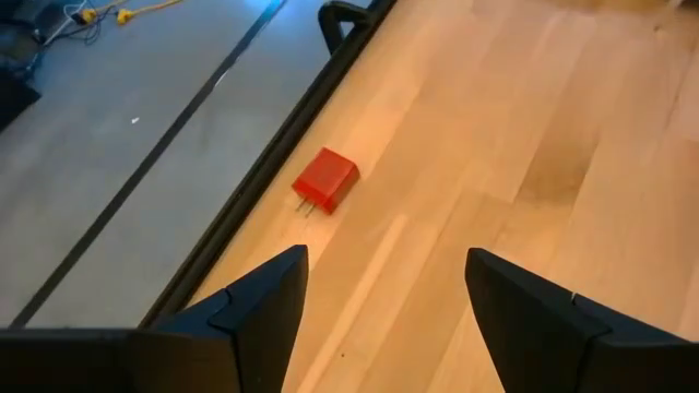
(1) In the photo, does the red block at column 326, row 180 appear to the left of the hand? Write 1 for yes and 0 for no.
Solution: 1
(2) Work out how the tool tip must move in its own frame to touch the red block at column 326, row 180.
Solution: 3.8 cm left / 4.8 cm down / 24.6 cm forward
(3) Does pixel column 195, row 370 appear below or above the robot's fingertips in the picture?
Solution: below
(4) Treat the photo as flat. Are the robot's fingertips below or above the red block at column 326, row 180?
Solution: below
